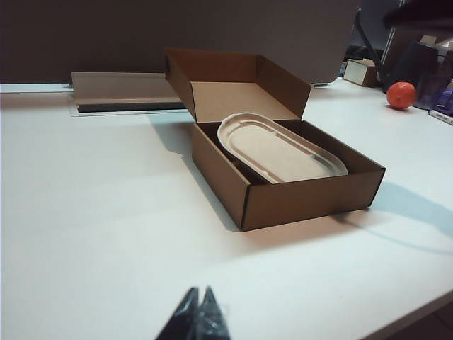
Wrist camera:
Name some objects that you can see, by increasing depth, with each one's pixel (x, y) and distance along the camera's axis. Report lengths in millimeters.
- beige oval container: [277, 154]; 474 mm
- small cardboard box: [212, 86]; 635 mm
- red orange fruit: [400, 95]; 921 mm
- small cardboard box: [361, 72]; 1188 mm

